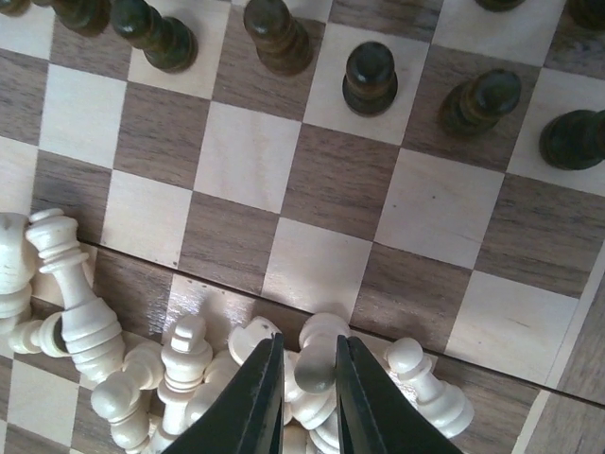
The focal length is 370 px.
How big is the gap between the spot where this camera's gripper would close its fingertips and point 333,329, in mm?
22

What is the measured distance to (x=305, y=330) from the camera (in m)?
0.119

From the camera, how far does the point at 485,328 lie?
0.112 metres

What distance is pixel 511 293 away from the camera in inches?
4.30

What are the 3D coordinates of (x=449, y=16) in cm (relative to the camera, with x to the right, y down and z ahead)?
(4.2, -5.9, 10.2)

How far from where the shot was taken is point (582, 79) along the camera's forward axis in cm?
9.9

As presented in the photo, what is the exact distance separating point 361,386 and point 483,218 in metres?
0.067

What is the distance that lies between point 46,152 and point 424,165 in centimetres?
12.9

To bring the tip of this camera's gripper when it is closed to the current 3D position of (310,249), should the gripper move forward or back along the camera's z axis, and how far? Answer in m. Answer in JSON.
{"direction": "forward", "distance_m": 0.023}

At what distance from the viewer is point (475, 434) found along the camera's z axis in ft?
0.385

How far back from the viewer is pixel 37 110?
12.9cm

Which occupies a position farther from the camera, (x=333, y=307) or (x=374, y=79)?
(x=333, y=307)

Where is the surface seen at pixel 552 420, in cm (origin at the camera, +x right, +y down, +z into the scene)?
(7.8, 5.9, 11.2)

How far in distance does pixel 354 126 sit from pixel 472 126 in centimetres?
3.3

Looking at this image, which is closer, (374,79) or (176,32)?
(374,79)

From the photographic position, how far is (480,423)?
0.117 metres

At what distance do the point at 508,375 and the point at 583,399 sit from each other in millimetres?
23

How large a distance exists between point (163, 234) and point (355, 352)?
3.13 inches

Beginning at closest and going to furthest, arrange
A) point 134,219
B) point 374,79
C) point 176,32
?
point 374,79
point 176,32
point 134,219

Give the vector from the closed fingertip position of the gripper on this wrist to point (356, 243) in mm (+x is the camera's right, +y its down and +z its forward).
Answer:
(15, -28, 20)

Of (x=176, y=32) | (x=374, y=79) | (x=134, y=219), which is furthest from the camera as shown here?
(x=134, y=219)

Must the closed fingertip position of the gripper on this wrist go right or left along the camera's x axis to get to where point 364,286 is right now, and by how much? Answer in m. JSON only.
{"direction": "right", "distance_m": 0.018}

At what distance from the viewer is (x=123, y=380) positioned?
0.115m

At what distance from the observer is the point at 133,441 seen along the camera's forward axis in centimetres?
12.7

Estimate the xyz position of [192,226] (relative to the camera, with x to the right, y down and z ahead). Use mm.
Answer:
(-36, -1, 124)

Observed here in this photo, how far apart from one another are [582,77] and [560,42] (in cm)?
1.1

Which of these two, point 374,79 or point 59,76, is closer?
point 374,79
